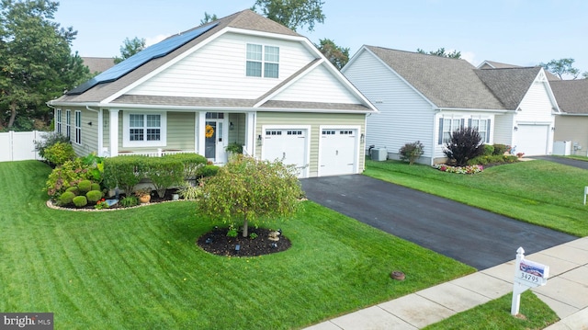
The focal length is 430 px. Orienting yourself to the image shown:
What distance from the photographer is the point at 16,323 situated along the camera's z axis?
262 inches

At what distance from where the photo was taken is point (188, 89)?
16.4 m

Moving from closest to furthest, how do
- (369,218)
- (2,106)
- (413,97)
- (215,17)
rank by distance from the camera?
(369,218)
(413,97)
(2,106)
(215,17)

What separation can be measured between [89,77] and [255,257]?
1169 inches

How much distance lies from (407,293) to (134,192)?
9344 mm

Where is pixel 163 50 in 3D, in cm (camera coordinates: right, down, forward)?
(-560, -494, 1870)

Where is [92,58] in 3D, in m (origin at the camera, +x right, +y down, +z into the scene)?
(-24.75, -13.08, 53.31)

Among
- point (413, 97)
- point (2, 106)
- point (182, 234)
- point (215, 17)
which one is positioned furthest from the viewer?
point (215, 17)

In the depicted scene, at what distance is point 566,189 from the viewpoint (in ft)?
61.6

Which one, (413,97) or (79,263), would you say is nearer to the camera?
(79,263)

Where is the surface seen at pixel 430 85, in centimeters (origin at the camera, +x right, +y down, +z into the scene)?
(802, -464, 2553)

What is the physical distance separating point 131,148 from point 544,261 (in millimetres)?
13079

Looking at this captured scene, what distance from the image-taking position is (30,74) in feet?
97.8

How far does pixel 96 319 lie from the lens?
22.0 feet

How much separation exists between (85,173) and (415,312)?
35.9ft

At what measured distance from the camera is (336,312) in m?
7.31

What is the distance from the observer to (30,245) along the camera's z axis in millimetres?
9641

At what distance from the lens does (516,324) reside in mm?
7195

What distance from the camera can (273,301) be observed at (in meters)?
7.50

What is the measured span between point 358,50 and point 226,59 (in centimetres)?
1300

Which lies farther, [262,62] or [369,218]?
[262,62]

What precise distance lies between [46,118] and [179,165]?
24.2m

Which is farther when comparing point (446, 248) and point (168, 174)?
point (168, 174)
